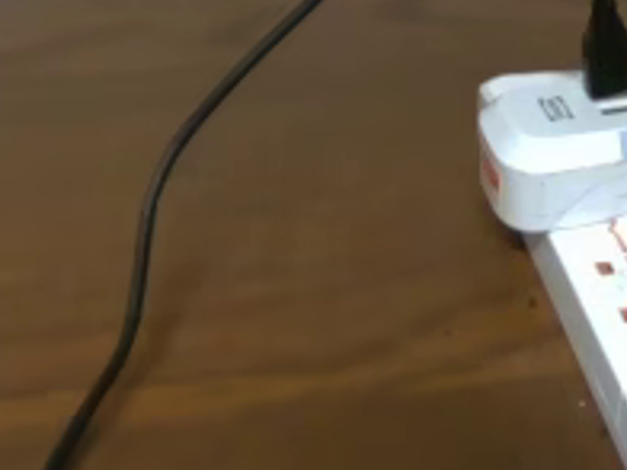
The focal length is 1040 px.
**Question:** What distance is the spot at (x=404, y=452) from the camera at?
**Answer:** 31.6 centimetres

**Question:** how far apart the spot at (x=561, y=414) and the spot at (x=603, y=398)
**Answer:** 1.5 centimetres

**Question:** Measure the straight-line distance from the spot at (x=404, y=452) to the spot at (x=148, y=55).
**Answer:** 28.6 centimetres

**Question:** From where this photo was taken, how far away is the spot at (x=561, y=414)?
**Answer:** 32.1 centimetres

